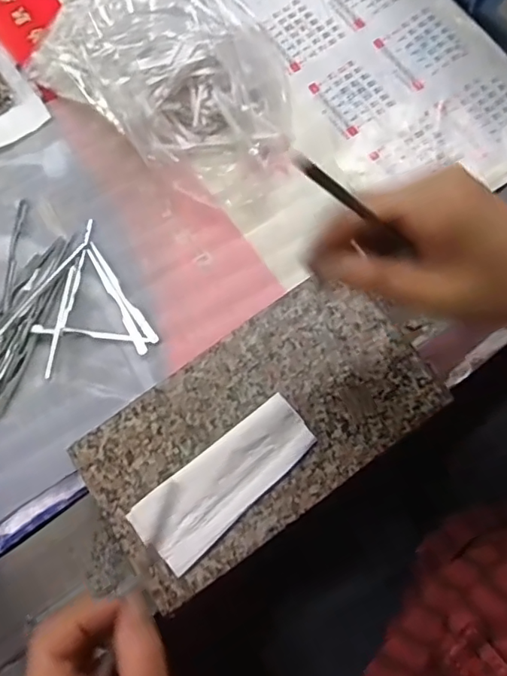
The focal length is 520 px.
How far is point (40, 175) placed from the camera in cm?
45.8

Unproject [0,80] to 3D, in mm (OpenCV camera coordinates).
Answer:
(-230, -234, 473)

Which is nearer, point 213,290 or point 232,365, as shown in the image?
point 232,365

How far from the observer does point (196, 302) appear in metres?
0.423

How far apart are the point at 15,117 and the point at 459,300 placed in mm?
427

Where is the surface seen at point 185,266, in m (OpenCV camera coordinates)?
(-0.057, -0.059, 0.432)

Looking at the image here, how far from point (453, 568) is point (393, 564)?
0.126 m

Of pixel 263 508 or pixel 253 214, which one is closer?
pixel 263 508

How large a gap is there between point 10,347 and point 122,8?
271 mm

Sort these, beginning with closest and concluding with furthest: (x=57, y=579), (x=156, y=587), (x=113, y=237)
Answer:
(x=156, y=587), (x=57, y=579), (x=113, y=237)

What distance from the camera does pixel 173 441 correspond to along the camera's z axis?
14.61 inches

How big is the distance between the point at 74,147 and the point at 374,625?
523 mm

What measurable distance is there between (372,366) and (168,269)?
18.5cm

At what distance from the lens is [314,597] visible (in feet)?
1.673

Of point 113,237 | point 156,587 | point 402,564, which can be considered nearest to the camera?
point 156,587

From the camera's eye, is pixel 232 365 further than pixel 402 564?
No

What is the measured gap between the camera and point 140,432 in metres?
0.374

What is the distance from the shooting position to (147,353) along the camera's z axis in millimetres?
414

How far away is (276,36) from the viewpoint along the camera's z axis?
0.472m

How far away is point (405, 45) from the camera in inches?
18.29

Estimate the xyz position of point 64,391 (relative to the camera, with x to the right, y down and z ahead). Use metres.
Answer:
(-0.151, 0.042, 0.416)

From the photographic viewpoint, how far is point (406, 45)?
1.525 feet

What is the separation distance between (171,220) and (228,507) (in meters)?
0.239
